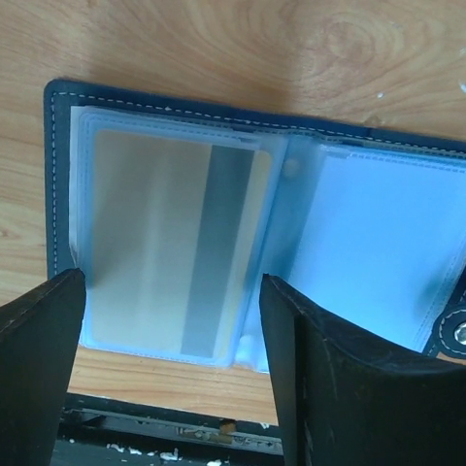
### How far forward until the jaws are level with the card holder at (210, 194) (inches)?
0.5 inches

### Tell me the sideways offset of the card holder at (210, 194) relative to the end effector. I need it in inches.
0.5 inches right

